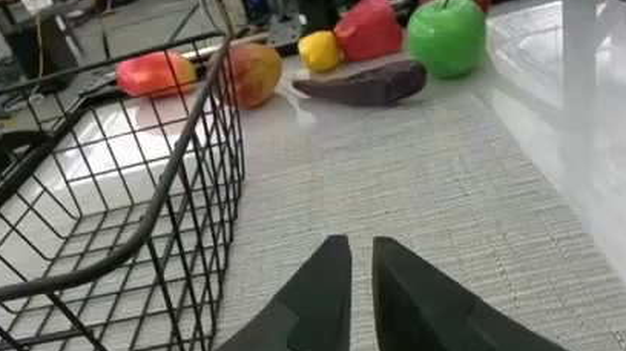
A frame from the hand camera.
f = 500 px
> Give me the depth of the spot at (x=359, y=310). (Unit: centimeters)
roughly 23.8 centimeters
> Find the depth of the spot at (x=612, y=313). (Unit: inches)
roughly 8.5 inches
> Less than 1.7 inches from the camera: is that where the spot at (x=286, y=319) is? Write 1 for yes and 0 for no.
0
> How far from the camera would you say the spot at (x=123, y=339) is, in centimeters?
roughly 26.6 centimeters
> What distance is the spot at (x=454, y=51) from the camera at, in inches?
roughly 17.9 inches
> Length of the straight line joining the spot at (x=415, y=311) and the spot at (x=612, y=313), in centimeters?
roughly 18.8 centimeters
